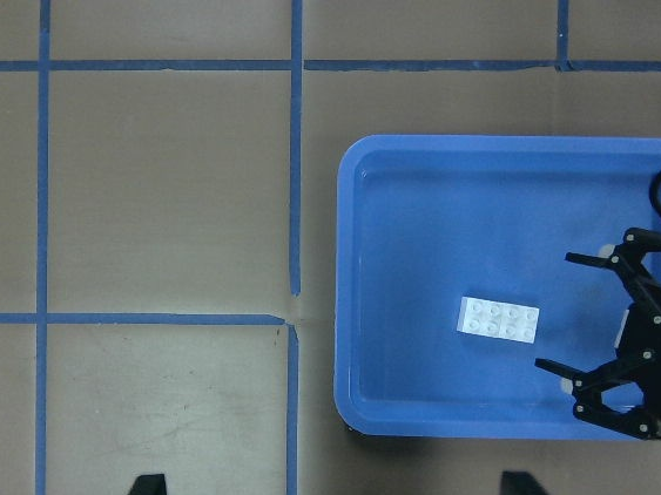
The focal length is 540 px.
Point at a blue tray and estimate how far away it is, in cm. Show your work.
Position in the image: (449, 217)
Edges: (497, 436), (502, 137)
Apparent size = √((502 − 497)² + (436 − 137)²) = 299 px
Actual size ≈ 26.1 cm
Distance from the camera = focal length × actual size ÷ apparent size = 540 × 26.1 ÷ 299 = 47.1 cm
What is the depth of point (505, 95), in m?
0.51
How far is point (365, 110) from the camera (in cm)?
50.9
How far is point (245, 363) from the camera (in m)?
0.51
